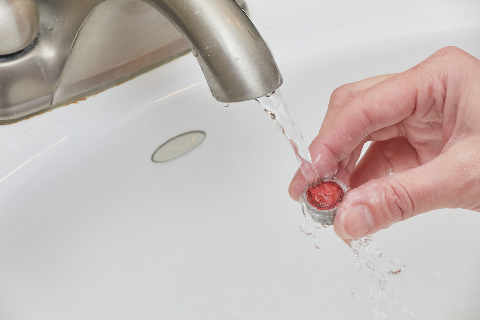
Please give distance of the oval overflow cover at (178, 146) from pixel (93, 230). Answer in inches. Number only.
2.7

Estimate the distance from the camera to the oval overflow cover. Answer in inches. Number only.
14.4

If you measured from the camera, would the red aerator screen at (325, 195) or pixel (276, 27) be closer?
red aerator screen at (325, 195)

Which has the lower depth value, pixel (383, 64) or pixel (95, 45)?
pixel (95, 45)

Give me the range from the camera to pixel (93, 230). Answer in inches. Number only.
13.9

What's the as-the-crow-flies distance from the red aerator screen at (325, 195) to pixel (276, 27) in inches? Number only.
4.7

